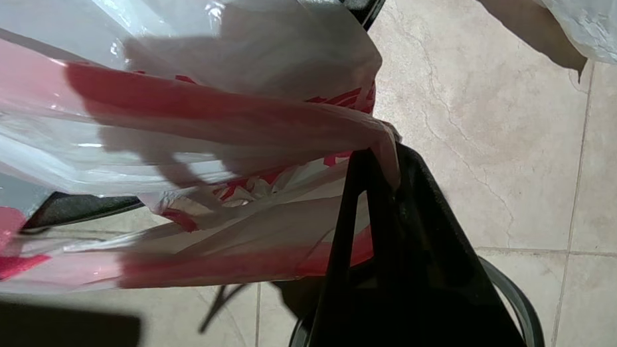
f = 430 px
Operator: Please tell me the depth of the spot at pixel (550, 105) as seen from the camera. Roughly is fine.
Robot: 38 centimeters.
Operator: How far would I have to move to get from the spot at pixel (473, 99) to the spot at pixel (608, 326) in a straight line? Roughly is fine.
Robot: 28 centimeters.
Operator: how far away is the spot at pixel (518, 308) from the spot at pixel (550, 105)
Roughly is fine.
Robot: 21 centimeters.
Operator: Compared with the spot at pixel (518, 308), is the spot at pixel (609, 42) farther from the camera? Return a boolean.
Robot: False
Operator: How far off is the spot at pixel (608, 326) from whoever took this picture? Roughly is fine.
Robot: 42 centimeters.
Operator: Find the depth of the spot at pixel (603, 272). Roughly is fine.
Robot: 41 centimeters.
